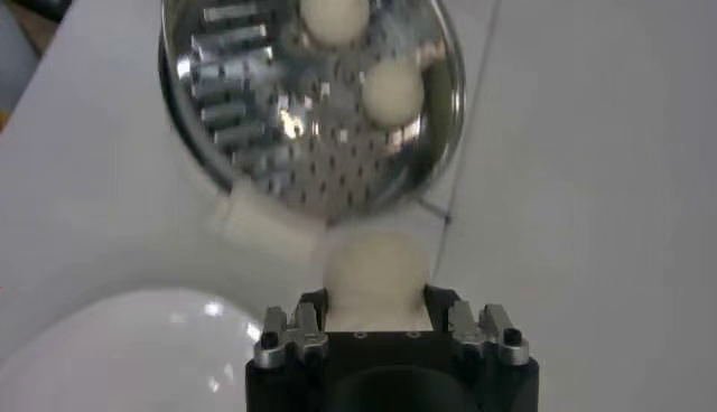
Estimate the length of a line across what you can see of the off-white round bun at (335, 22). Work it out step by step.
Real size ≈ 6.5 cm
Edges: (305, 22), (366, 22)
Size in pixels = 366 − 305 = 61 px
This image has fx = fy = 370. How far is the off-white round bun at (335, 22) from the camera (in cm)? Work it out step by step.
Depth = focal length × real size ÷ size in pixels = 370 × 6.5 ÷ 61 = 39.4 cm
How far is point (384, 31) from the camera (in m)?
0.44
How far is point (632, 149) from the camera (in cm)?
89.9
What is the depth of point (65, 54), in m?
0.41
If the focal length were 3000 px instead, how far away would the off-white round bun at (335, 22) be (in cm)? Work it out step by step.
Depth = focal length × real size ÷ size in pixels = 3000 × 6.5 ÷ 61 = 319.7 cm
